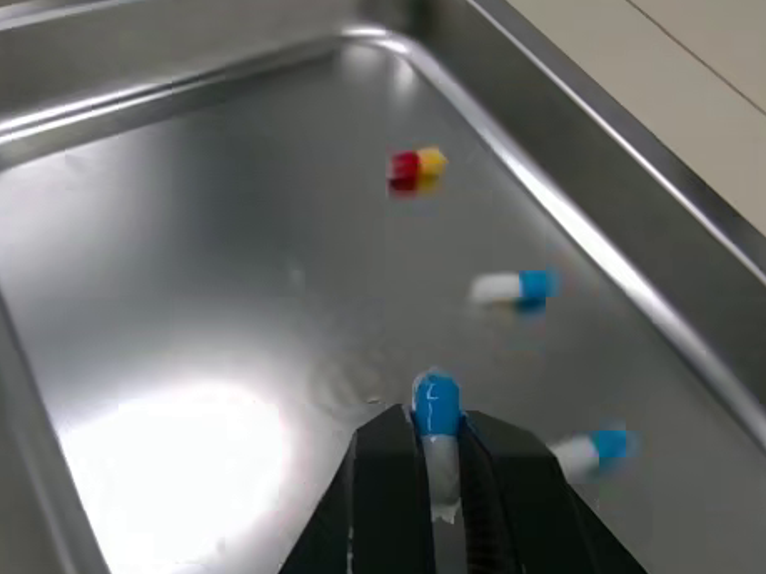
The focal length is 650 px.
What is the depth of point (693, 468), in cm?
17.1
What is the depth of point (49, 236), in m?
0.191
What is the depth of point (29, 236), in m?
0.190
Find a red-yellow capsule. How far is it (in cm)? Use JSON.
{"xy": [416, 169], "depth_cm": 21.6}
